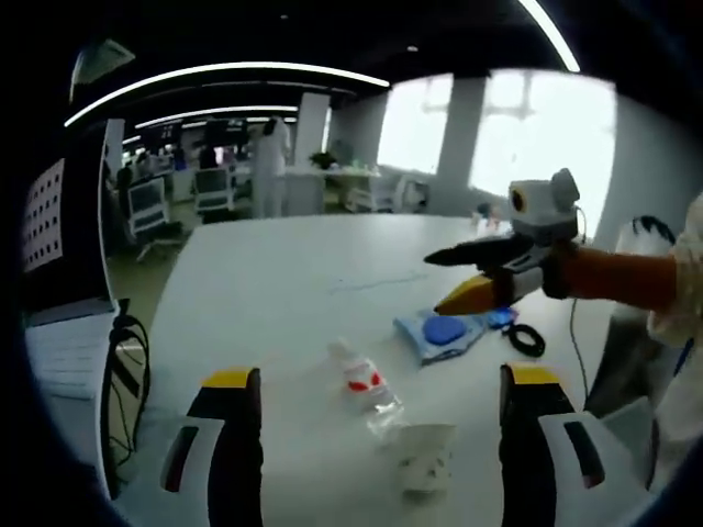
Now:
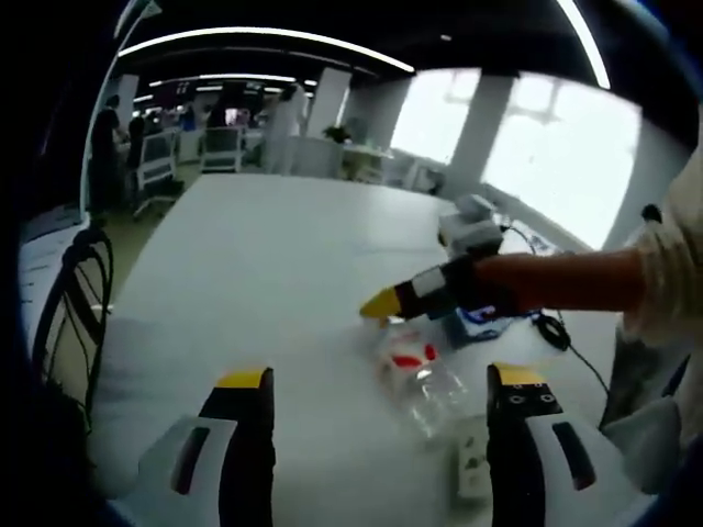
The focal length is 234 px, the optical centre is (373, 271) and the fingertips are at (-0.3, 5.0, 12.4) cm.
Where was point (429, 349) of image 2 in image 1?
[374, 376]
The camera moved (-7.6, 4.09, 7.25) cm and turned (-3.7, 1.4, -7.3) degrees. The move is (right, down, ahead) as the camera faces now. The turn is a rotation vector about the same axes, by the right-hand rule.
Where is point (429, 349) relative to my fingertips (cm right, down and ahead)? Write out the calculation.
Same point in image 1: (374, 376)
Lens distortion: small
With the camera's turn undone = (374, 376) rotated by (3.7, -1.4, 7.3) degrees = (356, 357)
Shift in x = 356 - 429 = -73 px
Pixels from centre = 356 - 373 = -17 px
Depth = (focal length * move right - pixels from centre * move ahead) / shift = (234 * (-7.6) - (-17) * 7.25) / (-73) = (-1778.4 - (-123.25)) / (-73) = -1655.15 / (-73) = 22.7 cm
Right of the camera: about 5.7 cm
Down from the camera: about 8.1 cm
Offset = (right, down, depth) - fingertips = (5.7, 8.1, 22.7) - (-0.3, 5.0, 12.4) = (6.0, 3.1, 10.3) cm
Between the fingers? no
